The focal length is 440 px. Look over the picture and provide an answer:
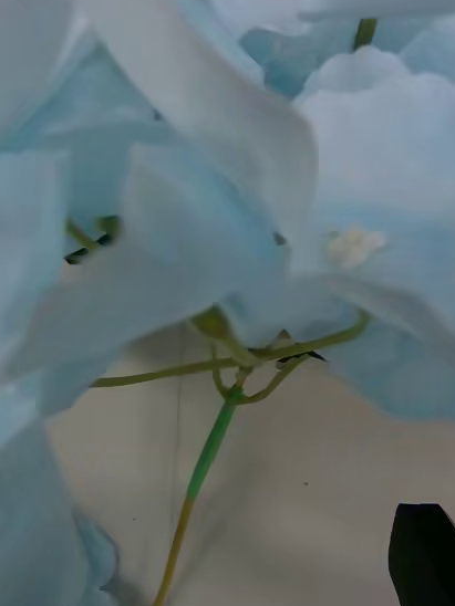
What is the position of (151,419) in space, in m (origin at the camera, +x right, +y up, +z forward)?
(-0.029, -0.044, 0.163)

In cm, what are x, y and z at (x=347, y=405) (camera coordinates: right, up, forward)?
(4.1, -3.6, 15.1)

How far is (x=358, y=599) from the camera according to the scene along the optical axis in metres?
0.160

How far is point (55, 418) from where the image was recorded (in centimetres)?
17.0

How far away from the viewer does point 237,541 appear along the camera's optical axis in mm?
164

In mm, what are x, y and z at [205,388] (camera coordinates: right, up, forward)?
(-8, -31, 158)

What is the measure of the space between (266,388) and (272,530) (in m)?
0.055

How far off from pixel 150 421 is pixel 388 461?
87mm

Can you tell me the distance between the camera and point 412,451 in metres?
0.150

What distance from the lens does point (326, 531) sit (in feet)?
0.520

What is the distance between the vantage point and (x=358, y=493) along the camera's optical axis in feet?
0.507

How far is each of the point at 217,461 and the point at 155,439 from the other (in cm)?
2.5

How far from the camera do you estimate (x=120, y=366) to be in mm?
162

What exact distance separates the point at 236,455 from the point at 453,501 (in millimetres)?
77

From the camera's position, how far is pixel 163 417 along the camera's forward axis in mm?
162

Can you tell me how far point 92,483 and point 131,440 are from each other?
0.085 feet

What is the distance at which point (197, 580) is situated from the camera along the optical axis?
169 mm

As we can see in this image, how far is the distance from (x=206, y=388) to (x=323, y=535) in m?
0.069
